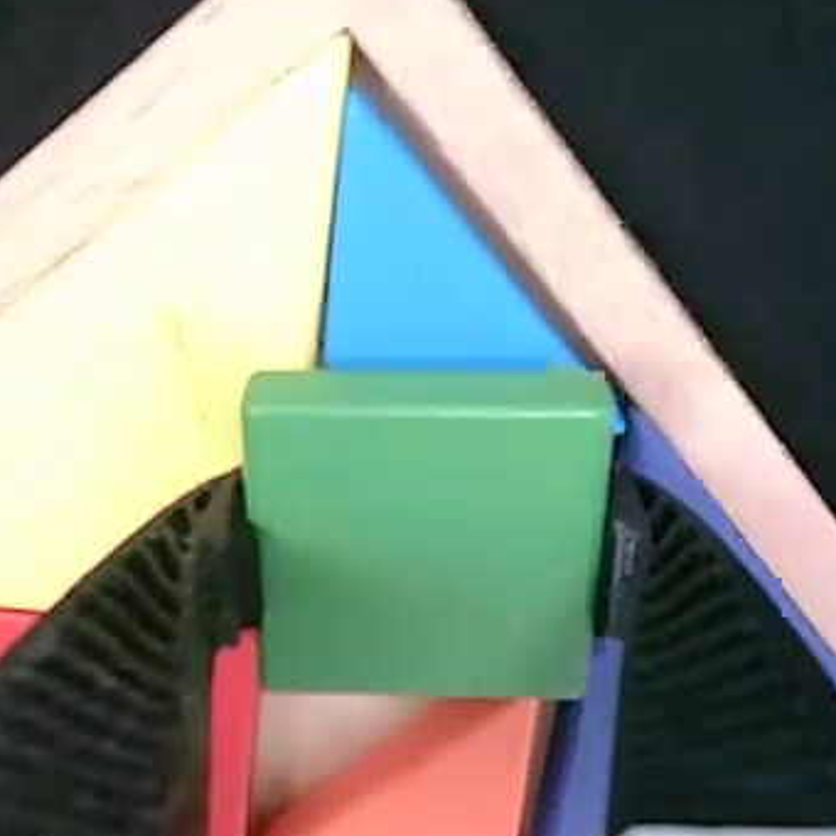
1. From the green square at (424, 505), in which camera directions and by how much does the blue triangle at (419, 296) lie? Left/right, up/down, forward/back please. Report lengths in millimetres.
left: 1 mm, up: 24 mm, forward: 8 mm
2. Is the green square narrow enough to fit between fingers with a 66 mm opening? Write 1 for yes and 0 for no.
1
